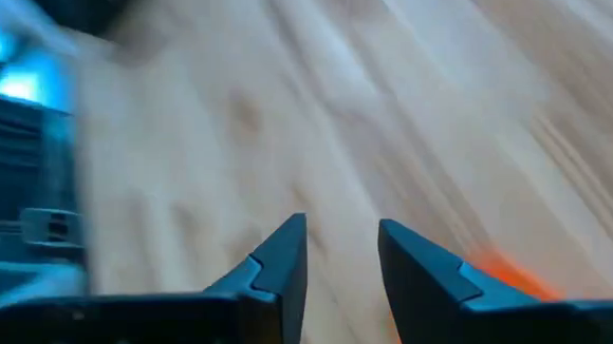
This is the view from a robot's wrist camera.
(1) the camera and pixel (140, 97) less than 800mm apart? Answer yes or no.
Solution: yes
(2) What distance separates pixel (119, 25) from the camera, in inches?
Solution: around 17.8in
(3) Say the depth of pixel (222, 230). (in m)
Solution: around 0.295m
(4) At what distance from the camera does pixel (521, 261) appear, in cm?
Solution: around 18.2cm
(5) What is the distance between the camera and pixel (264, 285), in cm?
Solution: around 6.4cm
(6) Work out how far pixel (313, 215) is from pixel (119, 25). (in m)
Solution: around 0.388m
